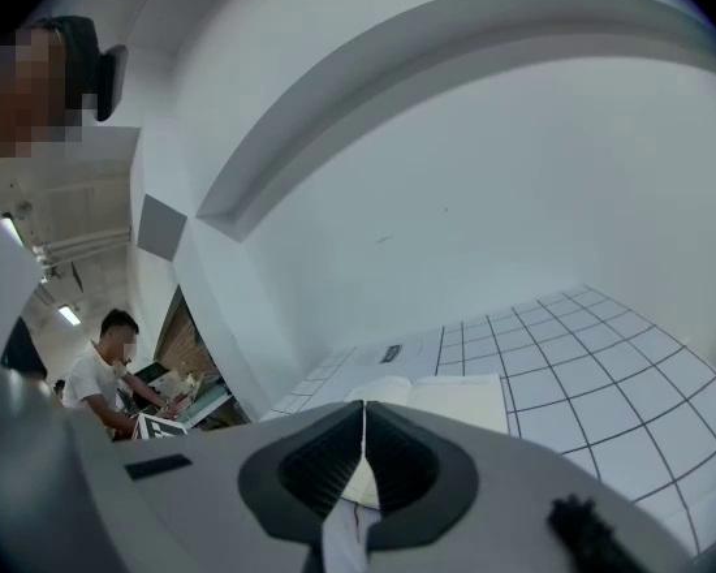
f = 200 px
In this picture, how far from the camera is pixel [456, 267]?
46.0cm
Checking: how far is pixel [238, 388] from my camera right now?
77.6cm
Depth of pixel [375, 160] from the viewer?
48.7cm
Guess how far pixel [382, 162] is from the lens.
48.1cm
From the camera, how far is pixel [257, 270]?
78.2cm
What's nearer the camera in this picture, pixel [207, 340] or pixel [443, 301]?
pixel [443, 301]
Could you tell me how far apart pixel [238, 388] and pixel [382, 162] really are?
105.7cm
